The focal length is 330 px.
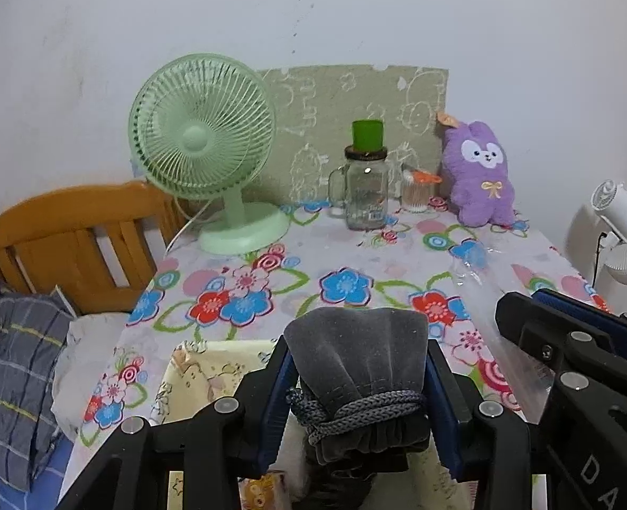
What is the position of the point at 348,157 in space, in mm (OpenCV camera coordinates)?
(55, -158, 511)

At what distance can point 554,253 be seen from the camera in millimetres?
456

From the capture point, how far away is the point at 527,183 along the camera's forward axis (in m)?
0.656

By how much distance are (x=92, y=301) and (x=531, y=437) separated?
1.032 m

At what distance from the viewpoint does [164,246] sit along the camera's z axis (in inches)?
28.92

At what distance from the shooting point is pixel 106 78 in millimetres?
524

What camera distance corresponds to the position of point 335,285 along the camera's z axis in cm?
45.0

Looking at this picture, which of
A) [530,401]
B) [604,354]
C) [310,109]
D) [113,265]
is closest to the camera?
[604,354]

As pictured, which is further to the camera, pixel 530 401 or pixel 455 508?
pixel 455 508

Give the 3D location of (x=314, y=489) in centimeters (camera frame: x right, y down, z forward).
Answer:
(-0.5, 16.8, 19.0)

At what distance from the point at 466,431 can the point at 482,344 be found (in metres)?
0.311

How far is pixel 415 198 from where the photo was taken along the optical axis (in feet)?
1.991

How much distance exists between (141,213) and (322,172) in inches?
16.33

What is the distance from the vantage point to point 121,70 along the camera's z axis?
520 millimetres

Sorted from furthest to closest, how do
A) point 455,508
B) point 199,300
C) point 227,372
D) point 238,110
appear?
point 199,300, point 238,110, point 227,372, point 455,508

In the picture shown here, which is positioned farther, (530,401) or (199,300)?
(199,300)

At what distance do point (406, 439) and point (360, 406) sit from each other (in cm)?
1.8

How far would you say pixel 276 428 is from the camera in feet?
0.266

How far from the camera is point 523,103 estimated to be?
555mm

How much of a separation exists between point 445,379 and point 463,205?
0.541 metres

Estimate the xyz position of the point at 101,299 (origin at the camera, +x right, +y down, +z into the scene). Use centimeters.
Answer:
(-62.0, 12.3, 79.4)

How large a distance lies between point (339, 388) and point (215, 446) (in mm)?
43

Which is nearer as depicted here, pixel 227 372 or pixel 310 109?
pixel 227 372
